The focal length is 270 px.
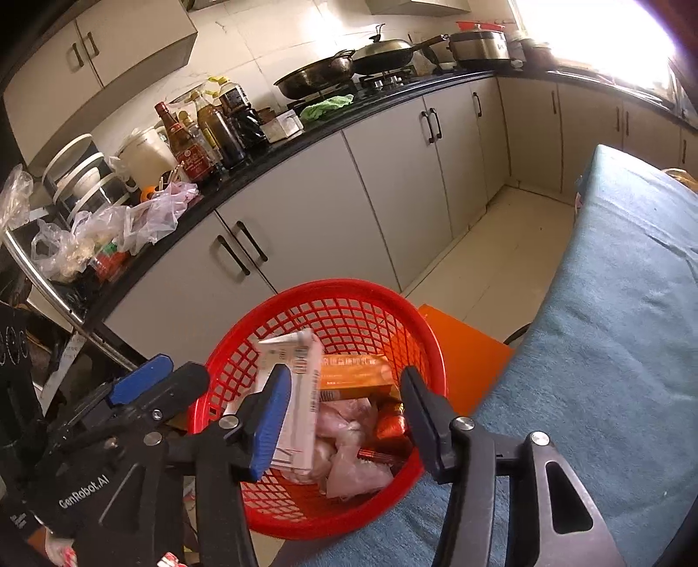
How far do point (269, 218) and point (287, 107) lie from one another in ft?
1.901

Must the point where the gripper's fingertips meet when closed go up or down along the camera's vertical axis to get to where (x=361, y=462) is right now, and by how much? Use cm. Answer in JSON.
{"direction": "down", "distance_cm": 8.6}

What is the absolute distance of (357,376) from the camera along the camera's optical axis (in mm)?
237

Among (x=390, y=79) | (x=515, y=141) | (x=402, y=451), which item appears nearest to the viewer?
(x=402, y=451)

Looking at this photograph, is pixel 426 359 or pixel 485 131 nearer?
pixel 426 359

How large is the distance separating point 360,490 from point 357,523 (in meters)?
0.065

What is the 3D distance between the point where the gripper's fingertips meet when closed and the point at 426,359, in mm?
60

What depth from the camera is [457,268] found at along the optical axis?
1123 millimetres

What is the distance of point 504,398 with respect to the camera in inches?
4.79

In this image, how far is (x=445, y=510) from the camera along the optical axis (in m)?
0.096

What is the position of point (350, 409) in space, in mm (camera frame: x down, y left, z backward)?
(98, -6, -229)

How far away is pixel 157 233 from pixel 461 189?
3.810 ft

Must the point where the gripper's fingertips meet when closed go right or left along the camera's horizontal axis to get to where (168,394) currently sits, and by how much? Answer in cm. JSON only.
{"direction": "left", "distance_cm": 8.4}

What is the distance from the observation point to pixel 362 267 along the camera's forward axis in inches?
34.79

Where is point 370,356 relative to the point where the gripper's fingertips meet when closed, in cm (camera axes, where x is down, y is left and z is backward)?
(1.7, -2.5, -12.8)

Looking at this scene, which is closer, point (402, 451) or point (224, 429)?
point (224, 429)

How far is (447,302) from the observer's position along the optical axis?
103.4cm

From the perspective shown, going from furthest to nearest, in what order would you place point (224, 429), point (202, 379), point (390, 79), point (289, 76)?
point (390, 79) > point (289, 76) > point (202, 379) > point (224, 429)

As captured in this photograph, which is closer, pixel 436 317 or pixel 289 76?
pixel 436 317

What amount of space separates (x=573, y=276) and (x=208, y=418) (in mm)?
318

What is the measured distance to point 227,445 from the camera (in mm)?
68

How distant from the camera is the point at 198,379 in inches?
4.74

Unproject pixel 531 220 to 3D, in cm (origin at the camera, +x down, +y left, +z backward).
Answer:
(-43.0, -100.3, -112.8)

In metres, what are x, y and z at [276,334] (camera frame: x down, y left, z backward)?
(0.033, 0.067, -0.263)

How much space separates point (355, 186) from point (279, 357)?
0.638 meters

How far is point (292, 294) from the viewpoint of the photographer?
0.808 ft

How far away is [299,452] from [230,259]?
1.729 feet
